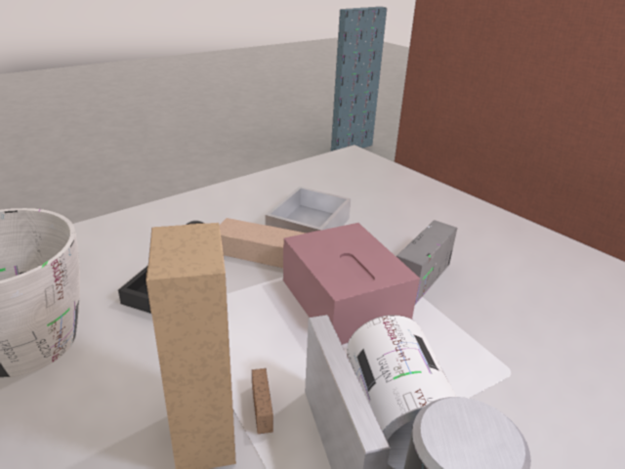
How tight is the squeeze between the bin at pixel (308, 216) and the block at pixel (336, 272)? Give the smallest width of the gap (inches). about 1.7 in
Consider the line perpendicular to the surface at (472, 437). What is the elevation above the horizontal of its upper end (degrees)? about 90°
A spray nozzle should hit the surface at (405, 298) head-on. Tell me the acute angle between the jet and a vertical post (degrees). about 90°
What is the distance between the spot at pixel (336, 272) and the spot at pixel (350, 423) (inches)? about 8.3 in
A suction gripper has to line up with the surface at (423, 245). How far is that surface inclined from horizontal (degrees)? about 0°
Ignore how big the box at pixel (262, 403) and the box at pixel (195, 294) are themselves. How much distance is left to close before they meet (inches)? about 0.8 in
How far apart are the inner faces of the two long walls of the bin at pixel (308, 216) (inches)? about 2.9 in
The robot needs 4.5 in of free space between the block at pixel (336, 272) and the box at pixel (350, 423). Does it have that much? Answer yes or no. no
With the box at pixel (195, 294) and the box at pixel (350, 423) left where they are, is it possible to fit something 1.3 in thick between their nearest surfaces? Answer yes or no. yes
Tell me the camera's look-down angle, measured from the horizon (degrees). about 31°
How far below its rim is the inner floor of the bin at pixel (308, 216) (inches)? about 1.1 in
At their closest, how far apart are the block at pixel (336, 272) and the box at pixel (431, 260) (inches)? about 0.2 in
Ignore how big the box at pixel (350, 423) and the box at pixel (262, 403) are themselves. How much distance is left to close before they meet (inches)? about 1.3 in
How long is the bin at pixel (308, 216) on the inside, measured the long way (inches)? about 3.7 in
